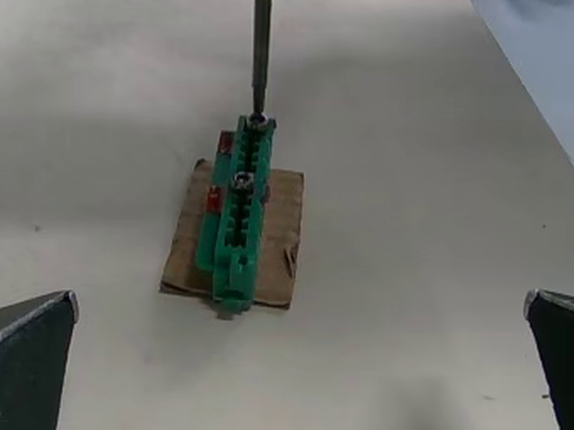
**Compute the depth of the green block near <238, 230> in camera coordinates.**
5.3 in

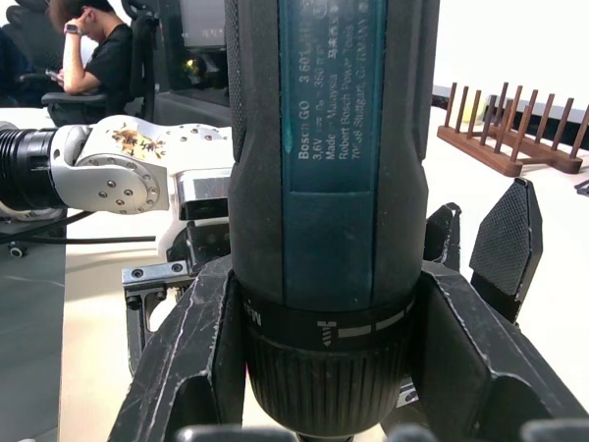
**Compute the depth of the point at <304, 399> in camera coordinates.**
3.0 in

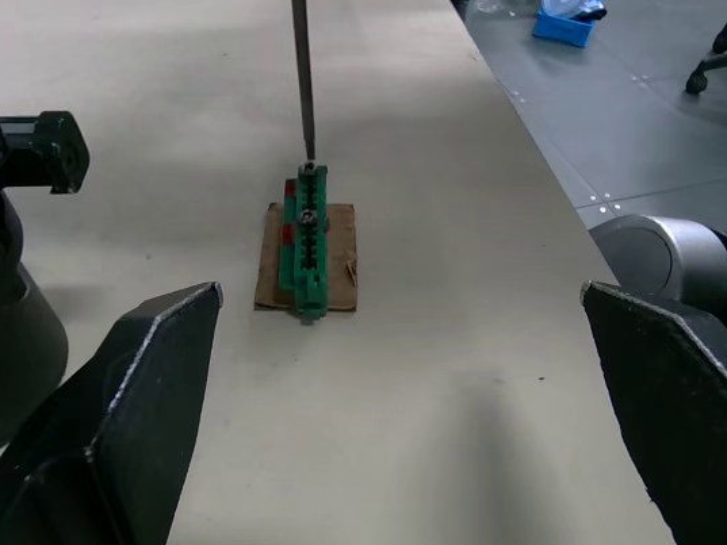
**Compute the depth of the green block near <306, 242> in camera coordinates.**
5.6 in

